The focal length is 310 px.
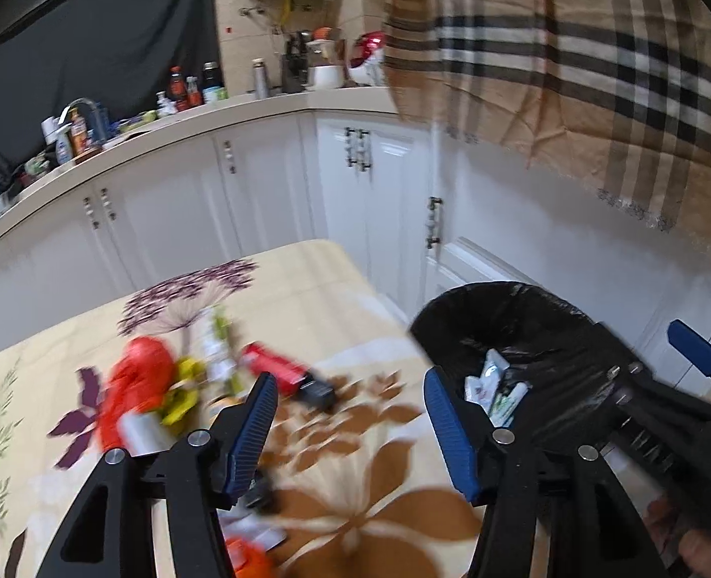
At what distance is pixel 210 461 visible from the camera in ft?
0.22

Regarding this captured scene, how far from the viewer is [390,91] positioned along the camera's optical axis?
42.3cm

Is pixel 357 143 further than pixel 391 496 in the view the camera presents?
Yes

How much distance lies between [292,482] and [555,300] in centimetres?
38.3

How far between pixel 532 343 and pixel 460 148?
35.2 centimetres

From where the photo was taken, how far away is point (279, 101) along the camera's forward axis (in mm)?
839

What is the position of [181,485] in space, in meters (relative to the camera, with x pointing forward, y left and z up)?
(0.053, 0.041, -0.046)

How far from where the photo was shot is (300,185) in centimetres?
106.3

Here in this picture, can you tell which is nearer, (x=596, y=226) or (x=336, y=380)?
(x=336, y=380)

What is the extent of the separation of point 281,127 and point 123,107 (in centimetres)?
89.6

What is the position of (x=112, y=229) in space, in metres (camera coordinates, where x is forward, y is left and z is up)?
(0.764, 0.797, 0.205)

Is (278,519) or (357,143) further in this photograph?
(357,143)

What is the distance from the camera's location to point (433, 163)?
1.851 feet

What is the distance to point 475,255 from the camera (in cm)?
56.3

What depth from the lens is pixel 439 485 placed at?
5.46 inches

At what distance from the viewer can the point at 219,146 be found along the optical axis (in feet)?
2.76

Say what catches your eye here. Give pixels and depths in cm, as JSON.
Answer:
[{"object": "counter", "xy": [245, 109], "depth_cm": 80.1}, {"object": "floral tablecloth", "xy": [346, 465], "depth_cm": 15.4}, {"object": "red box", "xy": [274, 362], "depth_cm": 19.2}, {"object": "red plastic bag", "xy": [141, 380], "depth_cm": 16.9}, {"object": "bin", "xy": [521, 314], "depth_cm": 39.3}, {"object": "yellow-green wrapper", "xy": [185, 394], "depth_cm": 17.9}]

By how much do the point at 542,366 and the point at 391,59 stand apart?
51.9 cm
